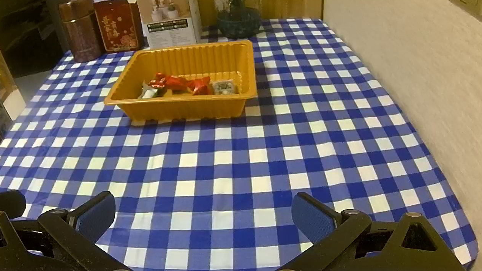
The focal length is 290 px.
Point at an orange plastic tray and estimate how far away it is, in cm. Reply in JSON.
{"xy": [215, 60], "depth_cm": 61.9}
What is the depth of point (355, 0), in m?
0.580
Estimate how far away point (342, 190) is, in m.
0.356
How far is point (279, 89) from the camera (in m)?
0.558
